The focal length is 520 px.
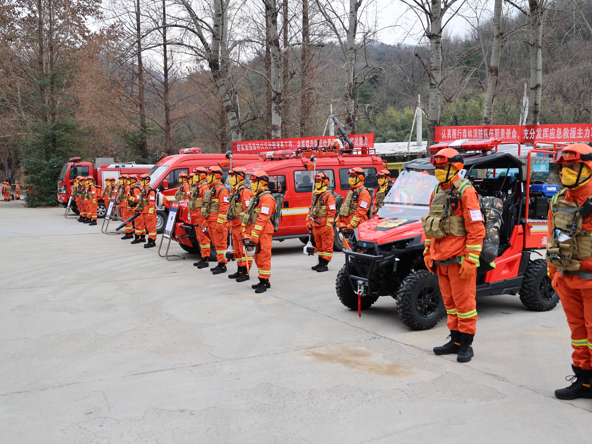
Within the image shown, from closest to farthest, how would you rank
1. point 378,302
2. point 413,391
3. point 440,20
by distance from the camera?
1. point 413,391
2. point 378,302
3. point 440,20

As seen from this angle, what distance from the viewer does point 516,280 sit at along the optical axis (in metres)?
7.28

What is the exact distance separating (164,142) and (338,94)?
44.7 ft

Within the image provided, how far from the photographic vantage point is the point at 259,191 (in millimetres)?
9343

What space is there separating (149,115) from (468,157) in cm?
3995

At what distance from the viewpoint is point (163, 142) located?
40872 mm

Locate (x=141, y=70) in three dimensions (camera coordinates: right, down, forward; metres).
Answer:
(-9.92, -9.74, 33.61)

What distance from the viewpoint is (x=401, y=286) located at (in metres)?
6.55

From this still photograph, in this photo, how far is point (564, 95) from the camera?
2991 cm

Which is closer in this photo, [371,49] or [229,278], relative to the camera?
[229,278]

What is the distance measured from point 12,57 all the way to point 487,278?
1617 inches

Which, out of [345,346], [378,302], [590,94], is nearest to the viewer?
[345,346]

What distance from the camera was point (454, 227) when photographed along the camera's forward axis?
5495 mm

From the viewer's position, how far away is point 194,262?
12230 millimetres

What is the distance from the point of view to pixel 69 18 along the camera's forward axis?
37.5 m

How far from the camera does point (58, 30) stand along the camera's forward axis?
35.6 m

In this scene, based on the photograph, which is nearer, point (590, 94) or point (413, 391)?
point (413, 391)

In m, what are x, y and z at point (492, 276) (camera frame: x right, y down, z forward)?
(2.67, 0.75, 7.02)

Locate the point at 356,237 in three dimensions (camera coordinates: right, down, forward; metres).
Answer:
(0.83, 0.21, 7.18)

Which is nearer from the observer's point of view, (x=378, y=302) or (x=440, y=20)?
(x=378, y=302)

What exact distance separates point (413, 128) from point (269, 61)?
1886cm

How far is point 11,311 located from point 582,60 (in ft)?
121

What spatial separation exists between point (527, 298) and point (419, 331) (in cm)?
196
